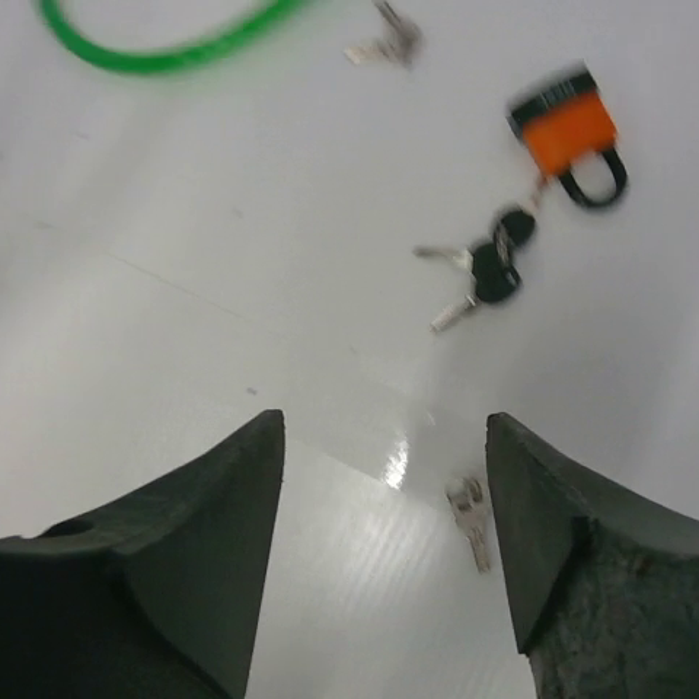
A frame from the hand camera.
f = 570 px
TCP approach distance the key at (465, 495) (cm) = 5.5
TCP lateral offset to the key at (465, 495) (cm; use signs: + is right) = 4.1
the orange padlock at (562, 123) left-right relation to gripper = right
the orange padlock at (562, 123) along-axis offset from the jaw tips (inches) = 8.0
